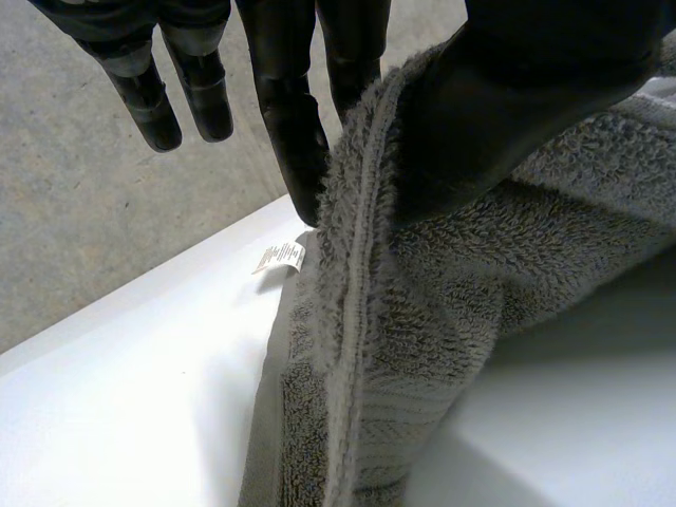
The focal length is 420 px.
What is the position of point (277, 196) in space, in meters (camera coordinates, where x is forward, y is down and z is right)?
(0.705, -0.102, -0.105)

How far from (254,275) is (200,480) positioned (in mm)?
250

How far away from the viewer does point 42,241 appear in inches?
21.88

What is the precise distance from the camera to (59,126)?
0.54 m

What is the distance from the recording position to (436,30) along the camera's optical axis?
2.633 ft

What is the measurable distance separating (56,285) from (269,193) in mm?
337

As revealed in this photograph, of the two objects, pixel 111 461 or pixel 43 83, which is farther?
pixel 43 83

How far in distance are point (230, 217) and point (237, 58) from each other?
24.5cm

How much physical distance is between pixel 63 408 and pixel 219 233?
1.093 ft

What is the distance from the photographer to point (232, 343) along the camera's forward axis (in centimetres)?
37.7

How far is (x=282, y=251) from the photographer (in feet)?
1.64

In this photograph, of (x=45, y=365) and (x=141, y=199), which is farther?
(x=141, y=199)

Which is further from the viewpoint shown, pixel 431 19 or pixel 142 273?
pixel 431 19

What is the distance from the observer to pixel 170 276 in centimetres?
56.9

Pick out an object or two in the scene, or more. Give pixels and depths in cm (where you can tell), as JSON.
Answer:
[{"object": "towel", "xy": [423, 348]}, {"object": "label", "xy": [280, 257], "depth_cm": 48.5}]

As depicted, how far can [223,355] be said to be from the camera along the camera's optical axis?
36.7cm

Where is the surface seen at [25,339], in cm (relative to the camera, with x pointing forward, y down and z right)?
(56.3, 11.3, -42.9)

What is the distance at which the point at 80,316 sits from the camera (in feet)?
1.84
